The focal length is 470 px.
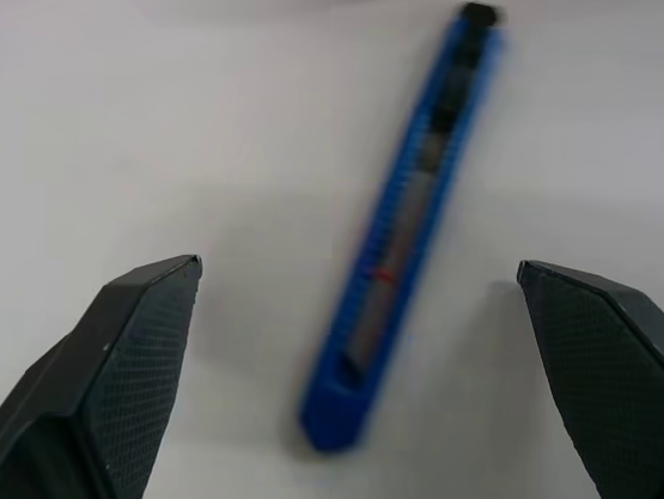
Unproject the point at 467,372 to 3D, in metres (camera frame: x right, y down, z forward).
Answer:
(0.028, 0.026, 0.098)

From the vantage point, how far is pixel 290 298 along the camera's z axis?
0.11 m

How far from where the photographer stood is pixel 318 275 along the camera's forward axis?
10.7 cm

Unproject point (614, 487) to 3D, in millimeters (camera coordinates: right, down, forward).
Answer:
(42, 36, 70)

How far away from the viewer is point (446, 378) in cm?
9.9

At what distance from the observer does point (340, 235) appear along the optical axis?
109 mm

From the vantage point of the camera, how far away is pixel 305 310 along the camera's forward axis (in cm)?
10.5

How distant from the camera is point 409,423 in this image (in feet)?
0.32

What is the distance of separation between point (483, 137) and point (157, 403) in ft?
0.29

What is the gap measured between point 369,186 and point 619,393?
2.55 inches

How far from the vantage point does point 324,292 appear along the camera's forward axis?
10.6cm

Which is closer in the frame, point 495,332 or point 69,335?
point 69,335

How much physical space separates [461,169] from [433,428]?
0.06 metres

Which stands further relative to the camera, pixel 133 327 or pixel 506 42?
pixel 506 42

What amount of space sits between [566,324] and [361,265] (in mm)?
41

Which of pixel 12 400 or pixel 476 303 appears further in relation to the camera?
pixel 476 303

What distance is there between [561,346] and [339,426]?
0.04m

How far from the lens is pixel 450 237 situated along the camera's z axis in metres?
0.10

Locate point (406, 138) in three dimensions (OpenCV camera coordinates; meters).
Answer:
(0.017, -0.026, 0.108)

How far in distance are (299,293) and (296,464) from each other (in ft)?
0.12

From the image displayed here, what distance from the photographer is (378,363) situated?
9.7 cm
